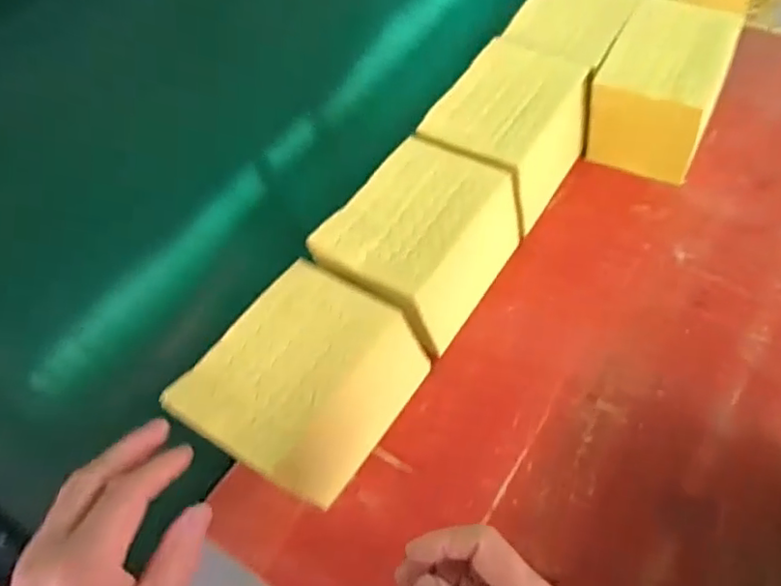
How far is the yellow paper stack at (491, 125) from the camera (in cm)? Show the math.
Edges: (495, 38), (524, 236)
Actual size ~ 22.2 cm
Apparent size = sqrt((524 - 495)**2 + (236 - 38)**2) = 200 px
Focal length ~ 590 px
Depth = focal length * actual size / apparent size = 590 * 22.2 / 200 = 65.5 cm
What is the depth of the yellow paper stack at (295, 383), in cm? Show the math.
Edges: (367, 293), (240, 464)
Actual size ~ 18.7 cm
Apparent size = sqrt((367 - 240)**2 + (464 - 293)**2) = 213 px
Depth = focal length * actual size / apparent size = 590 * 18.7 / 213 = 51.8 cm
